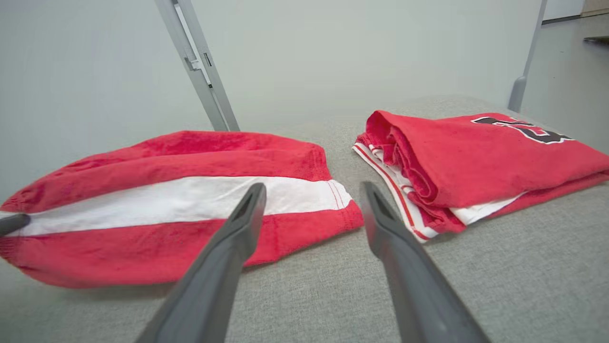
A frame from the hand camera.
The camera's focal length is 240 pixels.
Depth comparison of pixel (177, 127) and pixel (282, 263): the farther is pixel (177, 127).
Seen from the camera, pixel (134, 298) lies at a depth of 20.3 centimeters.
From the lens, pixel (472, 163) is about 22.0 centimeters away.
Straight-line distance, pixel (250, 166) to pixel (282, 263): 9.3 centimeters.
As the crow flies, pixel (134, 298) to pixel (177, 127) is 63.7 centimeters.
